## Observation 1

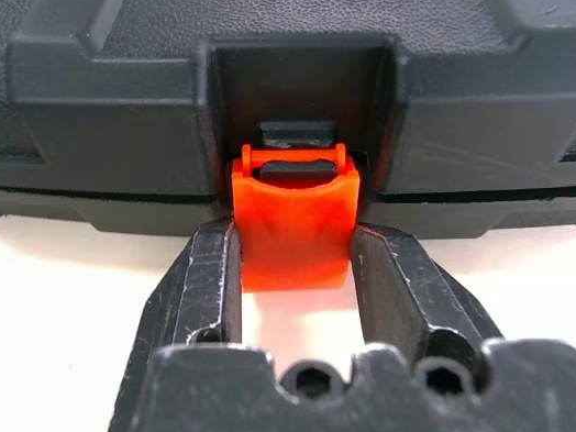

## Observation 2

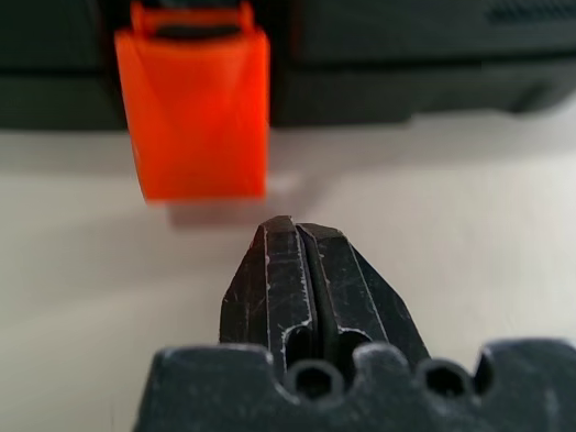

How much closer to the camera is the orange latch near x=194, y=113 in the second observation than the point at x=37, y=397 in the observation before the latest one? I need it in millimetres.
22
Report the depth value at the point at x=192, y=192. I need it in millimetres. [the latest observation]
93
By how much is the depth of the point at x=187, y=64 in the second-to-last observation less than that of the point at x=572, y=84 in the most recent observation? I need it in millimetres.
41
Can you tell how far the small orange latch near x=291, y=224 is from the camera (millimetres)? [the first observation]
95
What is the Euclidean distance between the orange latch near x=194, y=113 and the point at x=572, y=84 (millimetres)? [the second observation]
98
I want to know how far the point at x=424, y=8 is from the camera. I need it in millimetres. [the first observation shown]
81
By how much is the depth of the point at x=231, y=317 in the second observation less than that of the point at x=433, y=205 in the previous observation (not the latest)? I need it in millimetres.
30
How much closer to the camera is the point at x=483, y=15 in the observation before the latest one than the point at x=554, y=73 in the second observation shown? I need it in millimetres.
28
